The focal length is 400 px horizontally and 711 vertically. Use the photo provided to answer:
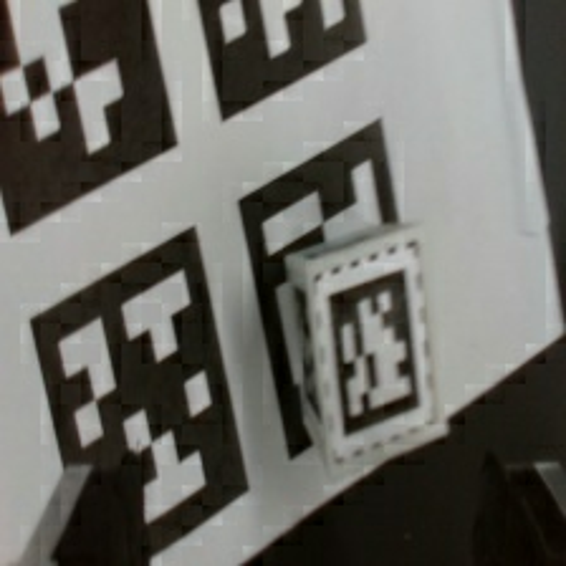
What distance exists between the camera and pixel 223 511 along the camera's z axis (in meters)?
0.121

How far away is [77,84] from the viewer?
0.112 metres

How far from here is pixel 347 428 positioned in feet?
0.316

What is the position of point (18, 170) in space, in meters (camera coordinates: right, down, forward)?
(-0.074, -0.017, 0.110)

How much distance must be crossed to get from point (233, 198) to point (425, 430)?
0.212 feet

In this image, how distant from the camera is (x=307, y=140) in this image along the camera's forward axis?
0.123 meters

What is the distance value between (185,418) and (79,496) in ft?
0.161

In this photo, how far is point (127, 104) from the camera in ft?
0.376

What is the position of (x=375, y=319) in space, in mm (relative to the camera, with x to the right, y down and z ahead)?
(21, 6, 97)

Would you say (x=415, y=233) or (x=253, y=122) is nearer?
(x=415, y=233)

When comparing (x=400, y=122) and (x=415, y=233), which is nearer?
(x=415, y=233)

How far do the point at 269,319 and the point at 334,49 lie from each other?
0.051 m

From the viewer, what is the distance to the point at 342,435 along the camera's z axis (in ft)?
0.315

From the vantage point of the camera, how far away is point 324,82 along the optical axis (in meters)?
0.124

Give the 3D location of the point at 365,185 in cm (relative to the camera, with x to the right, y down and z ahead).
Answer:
(2.5, -1.7, 12.6)

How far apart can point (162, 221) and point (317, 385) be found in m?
0.054

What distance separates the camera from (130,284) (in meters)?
0.116

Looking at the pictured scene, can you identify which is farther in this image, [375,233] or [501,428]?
[501,428]

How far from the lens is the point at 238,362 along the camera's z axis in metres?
0.121

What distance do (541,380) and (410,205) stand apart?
0.192 feet

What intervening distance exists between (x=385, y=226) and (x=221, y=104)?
0.052 metres
